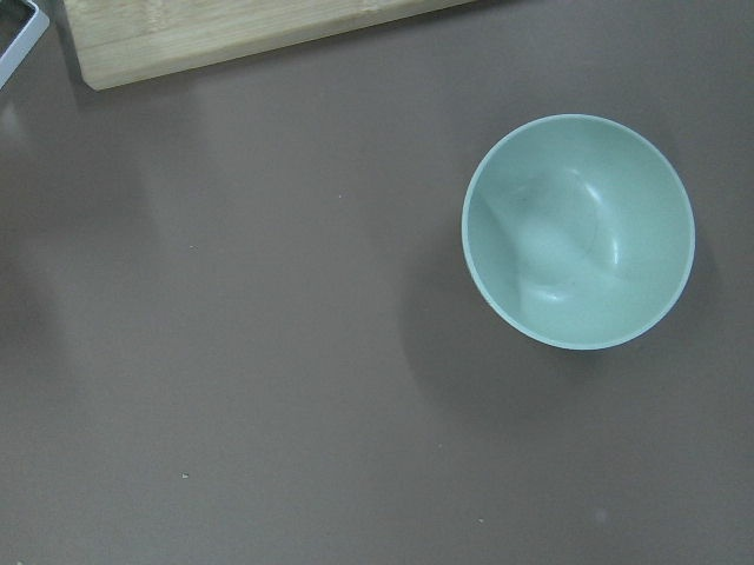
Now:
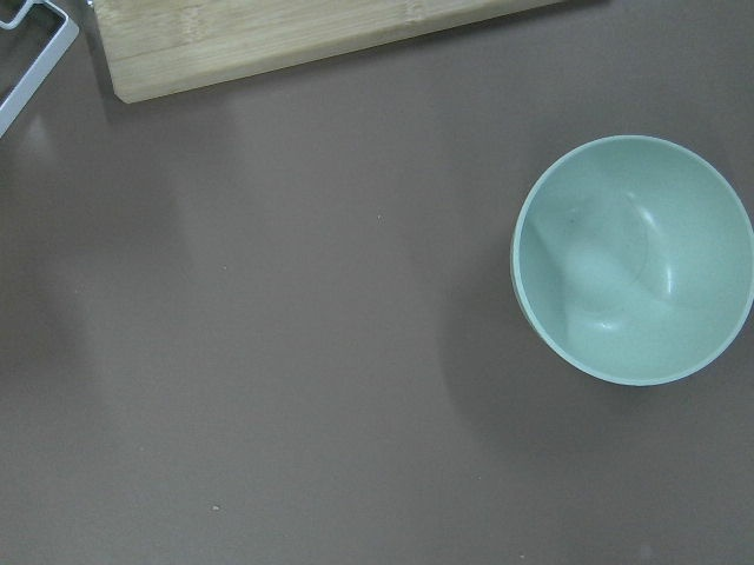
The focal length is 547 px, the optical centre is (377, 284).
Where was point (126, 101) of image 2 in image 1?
[95, 88]
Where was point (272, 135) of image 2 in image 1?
[236, 120]
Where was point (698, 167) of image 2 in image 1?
[637, 143]
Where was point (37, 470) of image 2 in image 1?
[9, 444]
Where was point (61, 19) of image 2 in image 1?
[32, 10]
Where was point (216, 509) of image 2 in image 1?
[184, 479]
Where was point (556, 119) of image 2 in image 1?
[508, 103]
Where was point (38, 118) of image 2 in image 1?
[10, 105]
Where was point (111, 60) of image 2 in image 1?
[79, 49]
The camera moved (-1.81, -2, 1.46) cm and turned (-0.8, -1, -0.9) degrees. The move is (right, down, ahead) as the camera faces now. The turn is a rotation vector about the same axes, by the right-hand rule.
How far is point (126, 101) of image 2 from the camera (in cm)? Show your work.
In image 1: (95, 88)
Lens distortion: small
With the camera's turn undone = (95, 88) rotated by (0.8, 1, 0.9) degrees = (109, 77)
Shift in y = 77 − 101 = -24 px
Pixels from centre = 77 − 284 = -207 px
Depth = (focal length × move down − pixels from centre × move ahead) ÷ shift = (547 × (-2) − (-207) × 1.46) ÷ (-24) = (-1094 − (-302.22)) ÷ (-24) = -791.78 ÷ (-24) = 33.0 cm
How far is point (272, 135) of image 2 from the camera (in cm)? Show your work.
In image 1: (236, 120)
Lens distortion: small
With the camera's turn undone = (236, 120) rotated by (0.8, 1, 0.9) degrees = (248, 110)
Shift in y = 110 − 135 = -25 px
Pixels from centre = 110 − 284 = -174 px
Depth = (focal length × move down − pixels from centre × move ahead) ÷ shift = (547 × (-2) − (-174) × 1.46) ÷ (-25) = (-1094 − (-254.04)) ÷ (-25) = -839.96 ÷ (-25) = 33.6 cm
